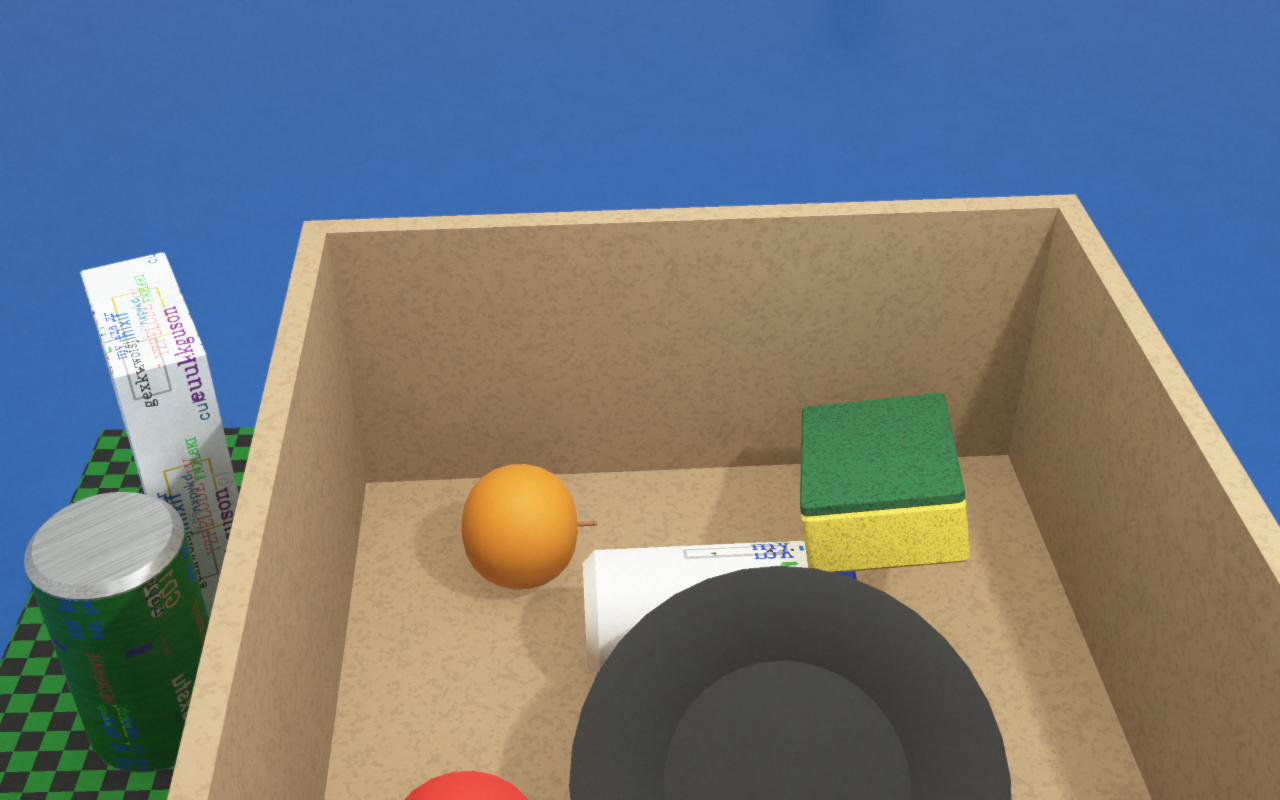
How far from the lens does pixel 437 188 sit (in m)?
2.34

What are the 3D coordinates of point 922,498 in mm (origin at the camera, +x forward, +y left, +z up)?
(639, -127, -44)

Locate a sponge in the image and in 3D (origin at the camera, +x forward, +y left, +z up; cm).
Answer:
(881, 485), at (65.4, -11.1, -3.9)

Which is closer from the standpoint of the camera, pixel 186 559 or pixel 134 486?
pixel 186 559

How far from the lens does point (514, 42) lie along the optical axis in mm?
2796

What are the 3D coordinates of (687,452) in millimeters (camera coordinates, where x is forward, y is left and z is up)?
(817, -27, -30)

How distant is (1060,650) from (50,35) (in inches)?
104.96

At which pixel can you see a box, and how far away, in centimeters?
(167, 403), 61.6 centimeters

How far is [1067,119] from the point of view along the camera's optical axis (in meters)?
2.53

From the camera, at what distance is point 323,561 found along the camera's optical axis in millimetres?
667

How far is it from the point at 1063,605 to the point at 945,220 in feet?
0.69

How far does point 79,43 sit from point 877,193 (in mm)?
1608

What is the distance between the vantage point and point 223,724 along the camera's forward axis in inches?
18.44

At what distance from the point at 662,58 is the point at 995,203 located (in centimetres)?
208.2

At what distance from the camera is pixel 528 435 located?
0.80 metres

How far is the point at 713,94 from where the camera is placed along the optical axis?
2.61 m

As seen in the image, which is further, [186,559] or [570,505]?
[570,505]

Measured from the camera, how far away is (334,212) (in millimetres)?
2279

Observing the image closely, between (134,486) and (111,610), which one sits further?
(134,486)
